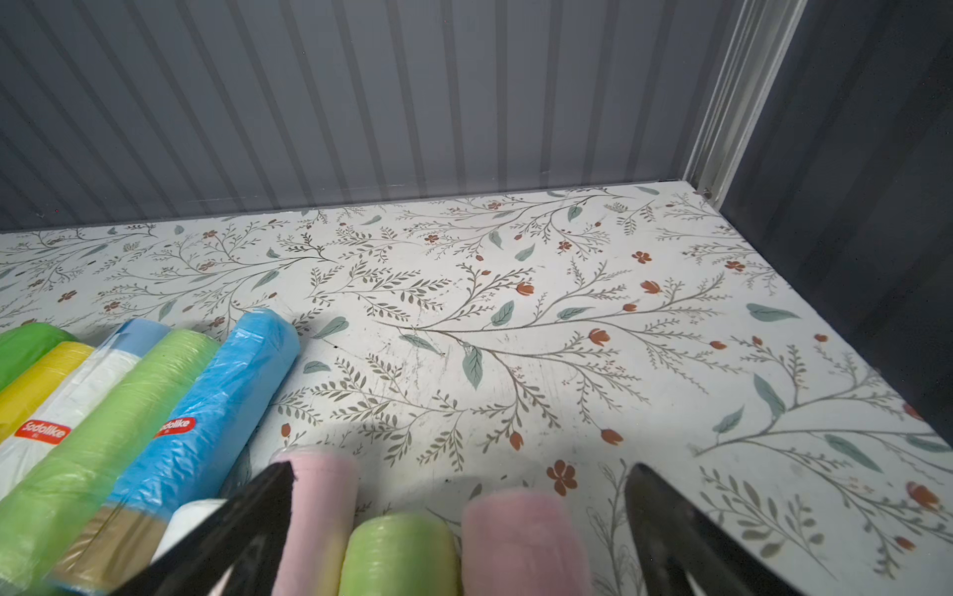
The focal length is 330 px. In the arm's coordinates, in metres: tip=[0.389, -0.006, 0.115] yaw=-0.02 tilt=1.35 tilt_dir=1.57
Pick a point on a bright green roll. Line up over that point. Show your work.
Bright green roll: pixel (402, 553)
Where the gripper would land: (475, 554)
Gap right in the image ≈ -0.029 m
Gap up in the image ≈ 0.000 m
Image right, in the arm's axes = (cos(yaw), sin(yaw)) = (cos(-0.02), sin(-0.02)) = (1.000, -0.020)
Image up, in the arm's axes = (-sin(yaw), cos(yaw)) = (0.020, 1.000)
Move = gap right × image right + gap up × image up = -0.029 × (1.000, -0.020) + 0.000 × (0.020, 1.000) = (-0.029, 0.001) m
New position = tip + move = (0.389, -0.006) + (-0.029, 0.001) = (0.360, -0.005) m
Length of the move = √((-0.029)² + 0.001²) = 0.029 m
Lined up before the move (within 0.02 m)? 0.029 ≥ 0.02, so no
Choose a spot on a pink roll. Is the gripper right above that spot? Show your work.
Pink roll: pixel (524, 553)
Where the gripper would land: (475, 554)
Gap right in the image ≈ 0.019 m
Gap up in the image ≈ -0.002 m
Image right, in the arm's axes = (cos(yaw), sin(yaw)) = (cos(-0.02), sin(-0.02)) = (1.000, -0.020)
Image up, in the arm's axes = (-sin(yaw), cos(yaw)) = (0.020, 1.000)
Move = gap right × image right + gap up × image up = 0.019 × (1.000, -0.020) + (-0.002) × (0.020, 1.000) = (0.019, -0.002) m
New position = tip + move = (0.389, -0.006) + (0.019, -0.002) = (0.408, -0.008) m
Length of the move = √(0.019² + (-0.002)²) = 0.019 m
Lined up (within 0.02 m)? 0.019 < 0.02, so yes
